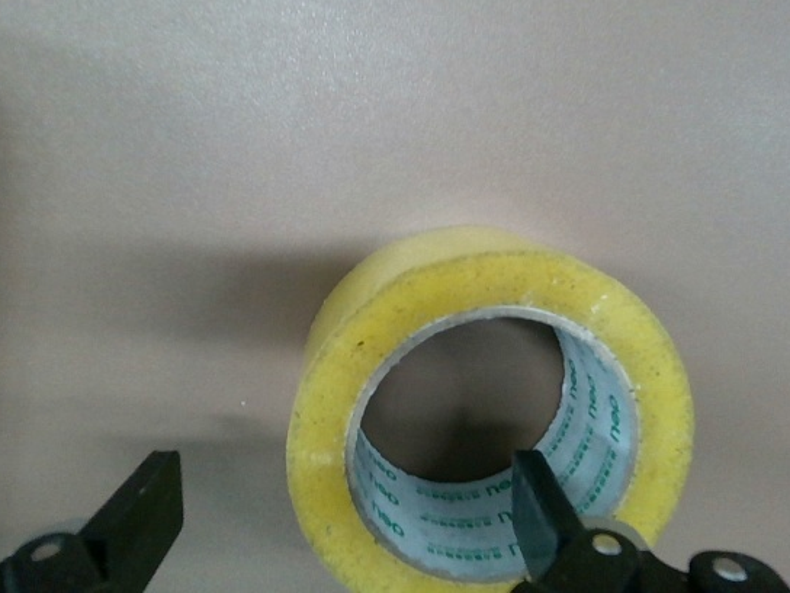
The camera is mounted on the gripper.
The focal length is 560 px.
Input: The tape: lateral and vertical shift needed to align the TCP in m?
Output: right by 0.011 metres / down by 0.011 metres
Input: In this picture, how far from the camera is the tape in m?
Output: ~0.150 metres
